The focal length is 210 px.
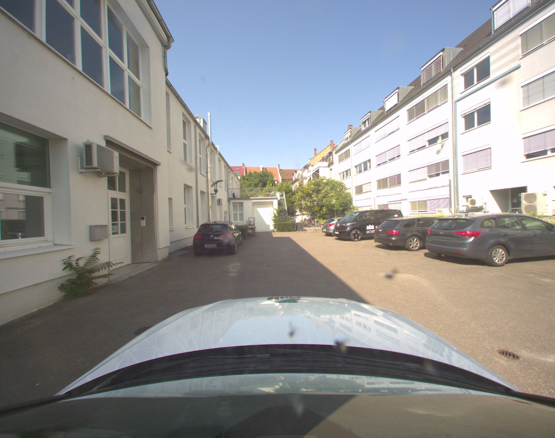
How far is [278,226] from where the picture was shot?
22.7 m

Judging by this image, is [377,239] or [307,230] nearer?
[377,239]

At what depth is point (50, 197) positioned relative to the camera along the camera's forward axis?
13.5 feet

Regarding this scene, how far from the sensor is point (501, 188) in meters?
13.5

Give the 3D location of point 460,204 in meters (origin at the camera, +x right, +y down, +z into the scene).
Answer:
(13.81, -1.00, 16.03)

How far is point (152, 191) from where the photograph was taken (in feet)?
23.9

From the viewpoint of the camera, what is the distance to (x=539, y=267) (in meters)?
5.63

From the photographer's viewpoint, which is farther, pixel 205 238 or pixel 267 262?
pixel 205 238

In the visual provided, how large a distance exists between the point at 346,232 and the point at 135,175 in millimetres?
10828

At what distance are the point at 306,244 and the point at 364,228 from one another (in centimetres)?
397

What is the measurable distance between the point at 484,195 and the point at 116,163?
804 inches

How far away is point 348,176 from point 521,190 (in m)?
21.2

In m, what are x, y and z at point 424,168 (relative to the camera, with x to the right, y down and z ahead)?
(13.28, -4.56, 19.30)

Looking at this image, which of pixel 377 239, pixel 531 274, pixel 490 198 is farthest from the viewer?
pixel 490 198

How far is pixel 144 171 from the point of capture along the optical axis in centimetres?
727

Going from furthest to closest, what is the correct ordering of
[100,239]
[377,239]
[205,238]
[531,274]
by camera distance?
[377,239] → [205,238] → [531,274] → [100,239]

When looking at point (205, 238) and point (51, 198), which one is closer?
point (51, 198)

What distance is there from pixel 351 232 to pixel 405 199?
41.3 ft

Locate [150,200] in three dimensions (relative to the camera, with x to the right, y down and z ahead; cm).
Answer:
(-461, -62, 732)

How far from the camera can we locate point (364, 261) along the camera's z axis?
702 centimetres

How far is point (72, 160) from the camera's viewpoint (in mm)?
4185

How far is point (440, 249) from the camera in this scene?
6.62 meters

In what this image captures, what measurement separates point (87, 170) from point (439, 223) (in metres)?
9.82
